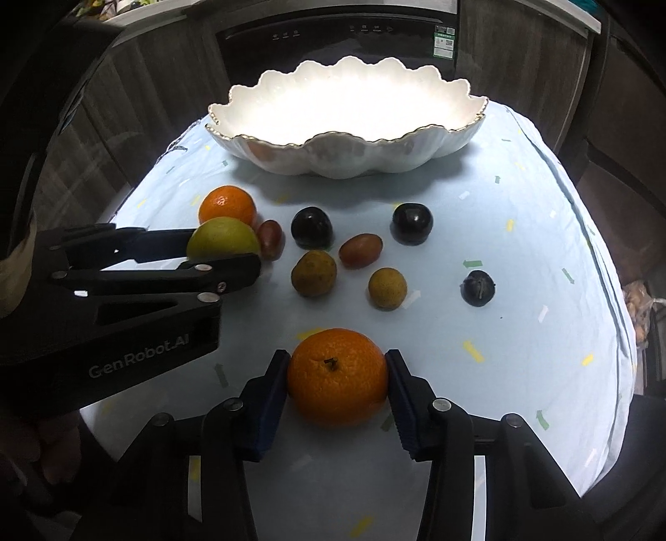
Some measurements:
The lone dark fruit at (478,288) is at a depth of 5.3 in.
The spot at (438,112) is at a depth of 9.1 in.
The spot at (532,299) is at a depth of 5.3 in.
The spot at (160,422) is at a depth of 2.3 in.
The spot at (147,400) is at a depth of 4.9 in.
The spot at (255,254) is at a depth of 5.3 in.
